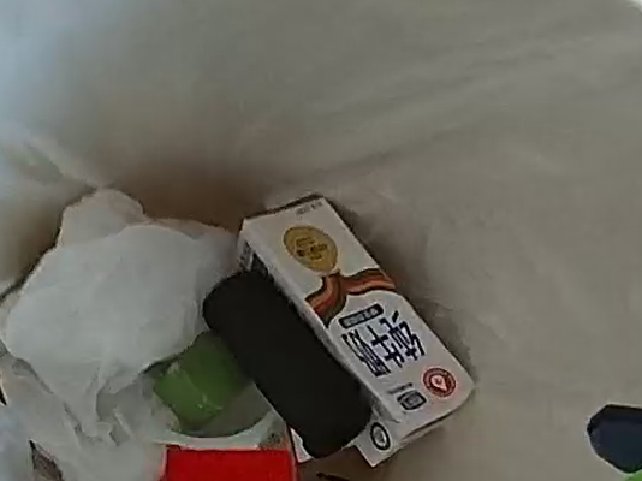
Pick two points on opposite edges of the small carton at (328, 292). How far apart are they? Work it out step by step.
Actual size ≈ 12.1 cm
Edge pixels: (271, 211), (426, 430)
Size in pixels = √((426 − 271)² + (430 − 211)²) = 268 px
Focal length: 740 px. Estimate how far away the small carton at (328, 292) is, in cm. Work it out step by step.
Distance from the camera = focal length × actual size ÷ size in pixels = 740 × 12.1 ÷ 268 = 33.4 cm
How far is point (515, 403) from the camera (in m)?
0.283
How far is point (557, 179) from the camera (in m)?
0.204
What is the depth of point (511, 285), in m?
0.264
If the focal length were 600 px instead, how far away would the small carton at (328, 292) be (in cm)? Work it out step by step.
Distance from the camera = focal length × actual size ÷ size in pixels = 600 × 12.1 ÷ 268 = 27.1 cm
